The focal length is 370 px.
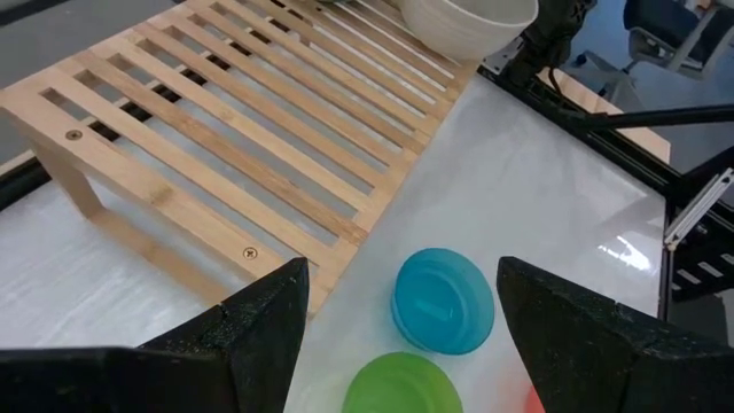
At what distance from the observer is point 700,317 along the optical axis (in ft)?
2.287

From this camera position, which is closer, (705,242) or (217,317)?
(217,317)

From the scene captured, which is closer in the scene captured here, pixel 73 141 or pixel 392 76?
pixel 73 141

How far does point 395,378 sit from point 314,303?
0.614ft

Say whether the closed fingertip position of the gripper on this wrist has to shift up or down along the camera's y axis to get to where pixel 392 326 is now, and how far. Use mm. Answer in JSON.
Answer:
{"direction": "down", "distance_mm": 114}

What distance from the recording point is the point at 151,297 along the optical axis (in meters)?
0.361

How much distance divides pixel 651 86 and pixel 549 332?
364.3 centimetres

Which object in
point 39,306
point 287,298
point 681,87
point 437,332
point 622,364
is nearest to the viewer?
point 622,364

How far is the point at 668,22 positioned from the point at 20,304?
304.1 centimetres

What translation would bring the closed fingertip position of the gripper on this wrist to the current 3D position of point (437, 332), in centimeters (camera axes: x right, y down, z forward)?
(6.7, 12.1, 31.5)

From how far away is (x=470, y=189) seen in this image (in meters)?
0.574

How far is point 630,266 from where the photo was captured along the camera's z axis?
0.598 metres

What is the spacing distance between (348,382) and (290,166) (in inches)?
9.37

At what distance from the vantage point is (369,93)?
0.338m

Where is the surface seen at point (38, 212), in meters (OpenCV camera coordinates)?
(-0.331, 0.003, 0.365)

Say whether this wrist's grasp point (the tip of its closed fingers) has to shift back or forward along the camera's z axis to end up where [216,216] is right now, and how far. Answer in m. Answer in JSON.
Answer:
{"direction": "forward", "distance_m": 0.134}

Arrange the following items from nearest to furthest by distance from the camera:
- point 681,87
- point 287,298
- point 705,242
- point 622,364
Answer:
point 622,364, point 287,298, point 705,242, point 681,87

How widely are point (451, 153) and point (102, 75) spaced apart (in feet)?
1.531

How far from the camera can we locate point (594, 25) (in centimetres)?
301.5

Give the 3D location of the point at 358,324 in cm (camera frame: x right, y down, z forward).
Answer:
(-1.3, 12.7, 41.5)

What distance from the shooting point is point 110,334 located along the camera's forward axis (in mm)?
336

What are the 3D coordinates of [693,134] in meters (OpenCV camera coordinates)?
(2.140, -0.500, 2.431)

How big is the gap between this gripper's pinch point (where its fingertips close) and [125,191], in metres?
0.213

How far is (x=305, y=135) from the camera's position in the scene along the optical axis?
296 mm

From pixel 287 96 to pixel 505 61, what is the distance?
22.73 inches

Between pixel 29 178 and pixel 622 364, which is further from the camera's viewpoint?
pixel 29 178

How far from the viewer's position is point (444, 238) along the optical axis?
51.2cm
